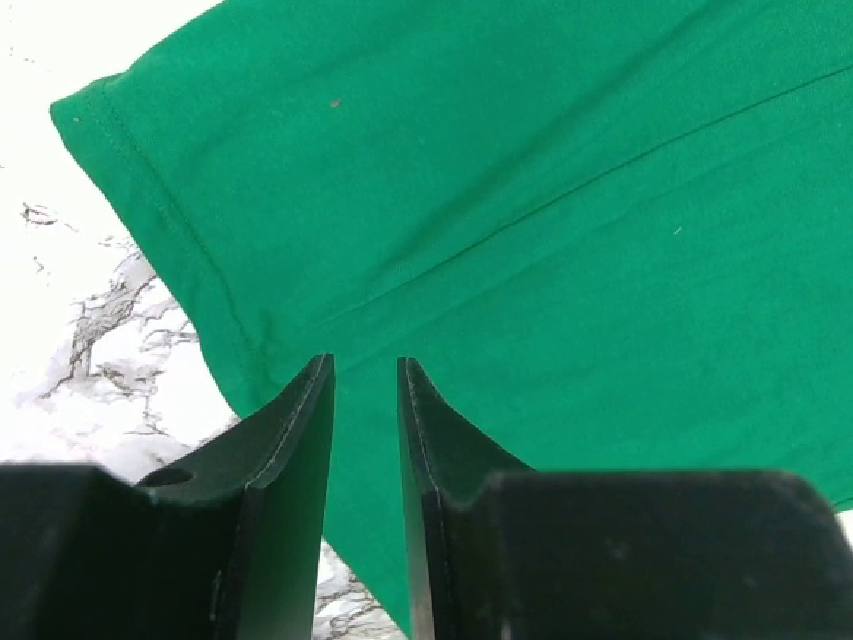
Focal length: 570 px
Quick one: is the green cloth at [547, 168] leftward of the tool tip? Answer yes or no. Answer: no
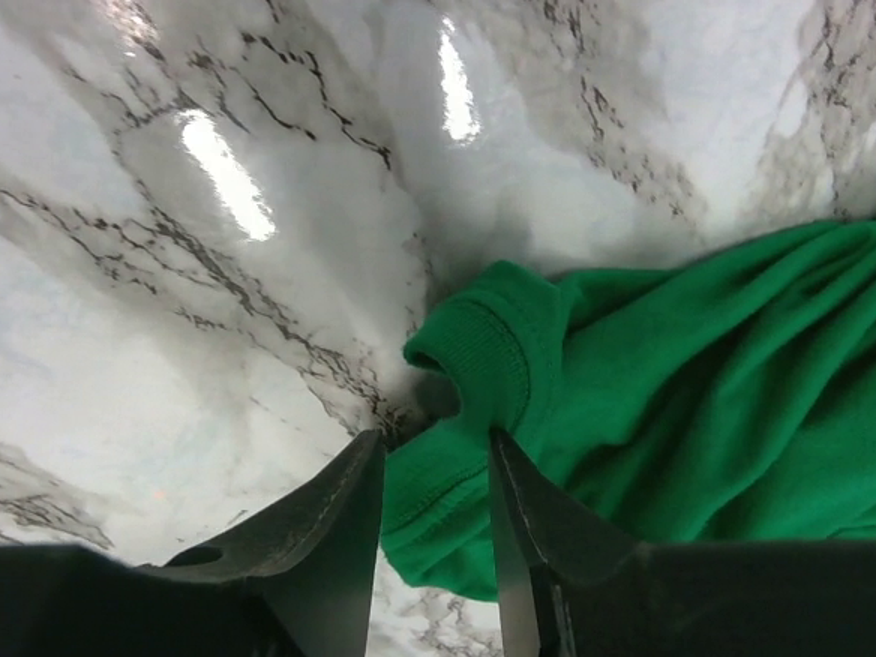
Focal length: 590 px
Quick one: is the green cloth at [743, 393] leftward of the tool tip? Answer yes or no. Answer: no
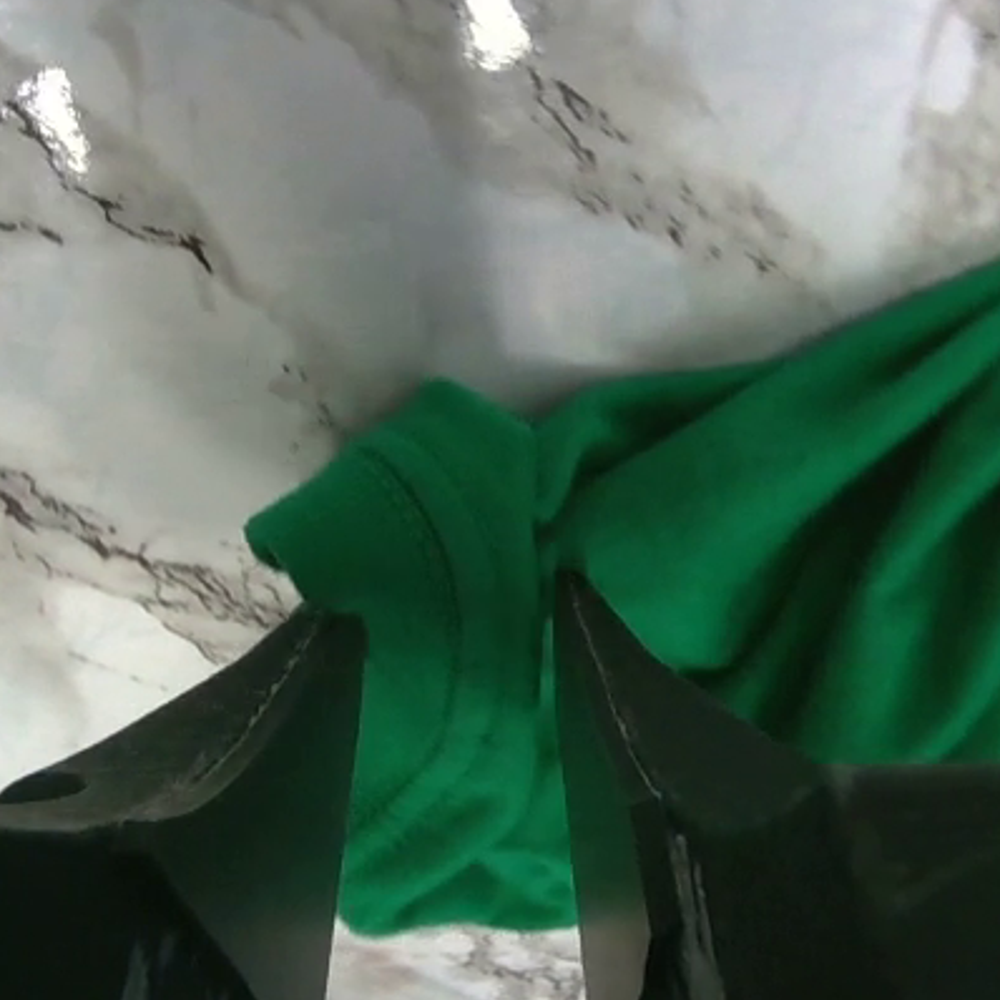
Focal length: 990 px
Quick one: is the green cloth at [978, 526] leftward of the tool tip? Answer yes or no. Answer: no
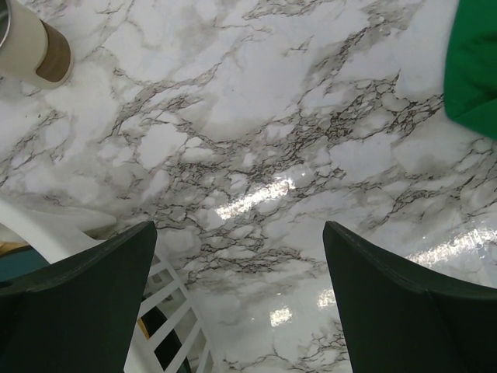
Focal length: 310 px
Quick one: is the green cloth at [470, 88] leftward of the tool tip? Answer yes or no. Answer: no
